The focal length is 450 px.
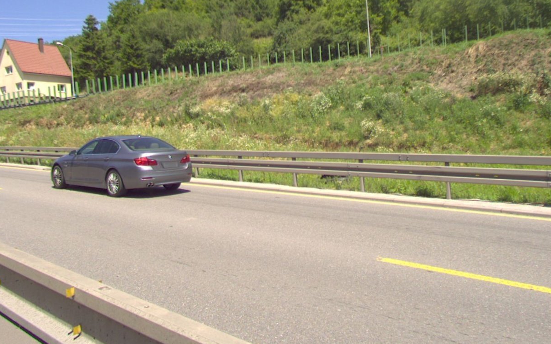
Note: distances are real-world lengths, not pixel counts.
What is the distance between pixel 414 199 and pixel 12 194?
10026mm

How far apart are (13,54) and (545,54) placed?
220 ft

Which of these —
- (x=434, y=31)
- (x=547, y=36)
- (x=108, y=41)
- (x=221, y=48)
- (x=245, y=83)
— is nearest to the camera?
(x=547, y=36)

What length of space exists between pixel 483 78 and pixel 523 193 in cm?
1040

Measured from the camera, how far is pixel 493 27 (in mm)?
33234

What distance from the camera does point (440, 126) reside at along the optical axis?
1857 cm

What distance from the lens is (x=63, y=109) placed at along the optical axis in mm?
36661

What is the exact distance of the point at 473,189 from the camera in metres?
11.0

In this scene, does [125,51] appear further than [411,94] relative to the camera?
Yes

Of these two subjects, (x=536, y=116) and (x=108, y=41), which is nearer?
(x=536, y=116)

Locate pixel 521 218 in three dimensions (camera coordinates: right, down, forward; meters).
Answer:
(4.00, 0.71, 7.63)

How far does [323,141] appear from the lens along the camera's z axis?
20.7 metres

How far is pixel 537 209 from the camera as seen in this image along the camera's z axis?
7.93 m

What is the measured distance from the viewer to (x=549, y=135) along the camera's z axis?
16.2 m

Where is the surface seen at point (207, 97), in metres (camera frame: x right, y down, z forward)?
(-4.37, -4.68, 28.88)

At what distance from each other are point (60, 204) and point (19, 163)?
1703cm

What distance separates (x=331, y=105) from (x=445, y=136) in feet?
20.7

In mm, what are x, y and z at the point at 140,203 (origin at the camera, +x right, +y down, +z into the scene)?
(-2915, 648, 9820)

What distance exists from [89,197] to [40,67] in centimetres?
6477

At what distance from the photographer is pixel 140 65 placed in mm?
62667

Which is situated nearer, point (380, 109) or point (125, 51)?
point (380, 109)

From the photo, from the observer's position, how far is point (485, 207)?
27.2 feet

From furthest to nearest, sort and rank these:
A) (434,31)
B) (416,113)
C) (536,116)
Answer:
1. (434,31)
2. (416,113)
3. (536,116)
